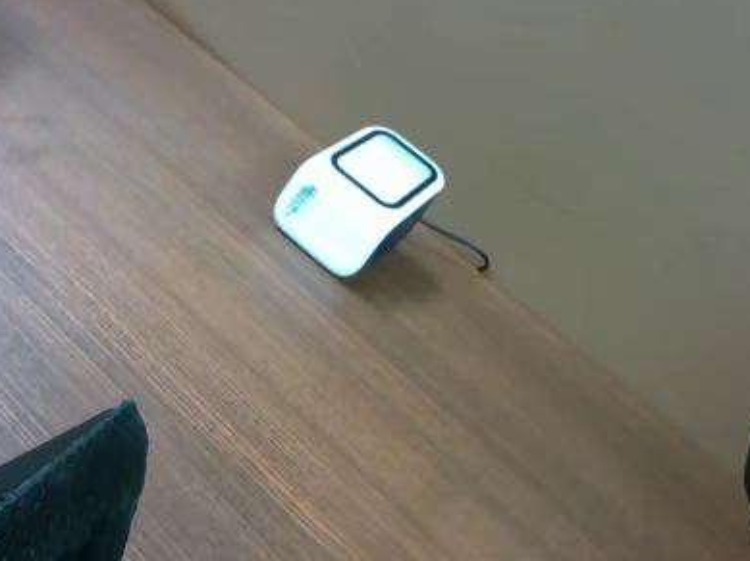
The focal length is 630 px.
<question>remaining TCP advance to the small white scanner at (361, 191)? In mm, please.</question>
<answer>384</answer>
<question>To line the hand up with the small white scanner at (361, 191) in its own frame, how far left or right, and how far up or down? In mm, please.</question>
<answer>70 to the left, 120 down</answer>
